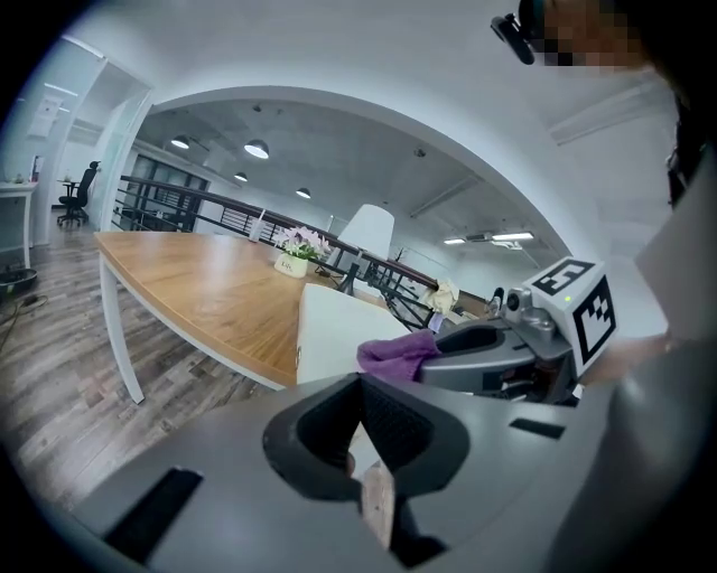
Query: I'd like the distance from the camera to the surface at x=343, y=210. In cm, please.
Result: 525.9
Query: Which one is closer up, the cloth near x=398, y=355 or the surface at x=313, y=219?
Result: cloth near x=398, y=355
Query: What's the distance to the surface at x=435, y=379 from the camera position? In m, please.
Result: 0.126
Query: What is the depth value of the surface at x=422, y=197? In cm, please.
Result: 381.9
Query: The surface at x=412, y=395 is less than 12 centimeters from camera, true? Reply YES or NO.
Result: YES
